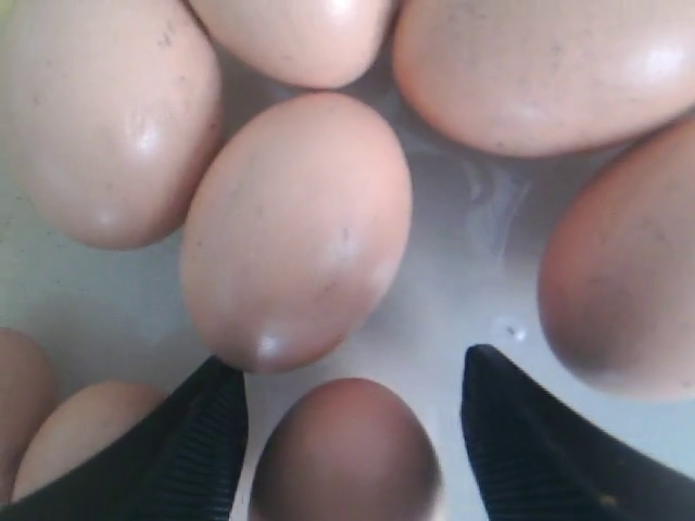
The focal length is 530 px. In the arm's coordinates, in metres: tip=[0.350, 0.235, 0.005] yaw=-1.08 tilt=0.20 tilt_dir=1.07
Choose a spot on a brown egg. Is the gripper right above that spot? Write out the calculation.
Brown egg: pixel (342, 457)
Going straight down, the gripper lands at: (352, 389)
Error right in the picture ≈ 0.001 m
Error up in the picture ≈ 0.000 m
Picture right, in the arm's axes = (cos(yaw), sin(yaw)) = (cos(-1.08), sin(-1.08)) = (0.471, -0.882)
Picture up, in the arm's axes = (-sin(yaw), cos(yaw)) = (0.882, 0.471)
Move = error right · picture right + error up · picture up = 0.001 · (0.471, -0.882) + 0.000 · (0.882, 0.471) = (0.000, -0.001) m
Goal = tip + move = (0.350, 0.235) + (0.000, -0.001) = (0.350, 0.234) m
Distance to move = √(0.000² + (-0.001)²) = 0.001 m
Lined up (within 0.02 m)? 0.001 < 0.02, so yes
